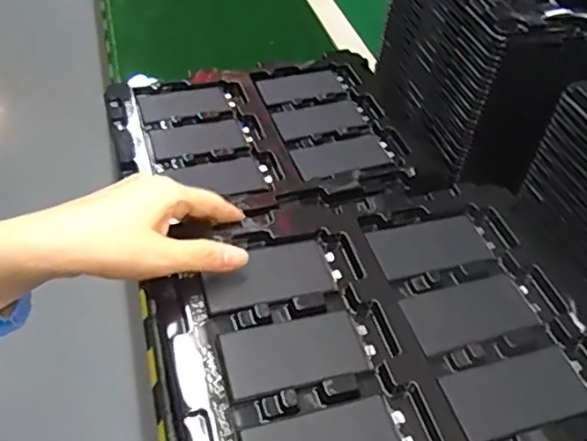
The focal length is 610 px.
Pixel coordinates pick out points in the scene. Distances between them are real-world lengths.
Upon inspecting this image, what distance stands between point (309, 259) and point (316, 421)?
112mm

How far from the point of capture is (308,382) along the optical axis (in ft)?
1.15

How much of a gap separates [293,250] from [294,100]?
0.23 m

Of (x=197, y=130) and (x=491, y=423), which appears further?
(x=197, y=130)

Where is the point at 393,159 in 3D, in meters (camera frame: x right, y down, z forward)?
(0.090, -0.055, 0.545)

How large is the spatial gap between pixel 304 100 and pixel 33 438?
22.32 inches

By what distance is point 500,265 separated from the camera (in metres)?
0.42

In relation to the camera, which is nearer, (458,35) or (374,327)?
(374,327)

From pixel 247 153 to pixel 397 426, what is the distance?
290mm

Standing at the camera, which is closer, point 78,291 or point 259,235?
point 259,235

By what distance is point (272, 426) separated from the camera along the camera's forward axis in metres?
0.33

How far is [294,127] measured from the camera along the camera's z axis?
572 millimetres

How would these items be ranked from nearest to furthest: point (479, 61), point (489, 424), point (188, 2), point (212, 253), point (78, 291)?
point (489, 424) → point (212, 253) → point (479, 61) → point (78, 291) → point (188, 2)

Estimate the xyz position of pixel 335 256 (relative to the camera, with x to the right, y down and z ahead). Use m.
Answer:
(0.029, 0.025, 0.416)

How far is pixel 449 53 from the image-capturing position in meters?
0.56

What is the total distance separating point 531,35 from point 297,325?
31.4 cm

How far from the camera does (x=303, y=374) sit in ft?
1.16

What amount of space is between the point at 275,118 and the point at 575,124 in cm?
26.7

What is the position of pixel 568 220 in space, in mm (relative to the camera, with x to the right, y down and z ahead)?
(208, 0, 457)

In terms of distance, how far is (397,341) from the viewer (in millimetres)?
370

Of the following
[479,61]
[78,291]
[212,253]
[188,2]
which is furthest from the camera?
[188,2]

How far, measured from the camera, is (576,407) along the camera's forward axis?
1.139ft

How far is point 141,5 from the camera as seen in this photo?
943mm
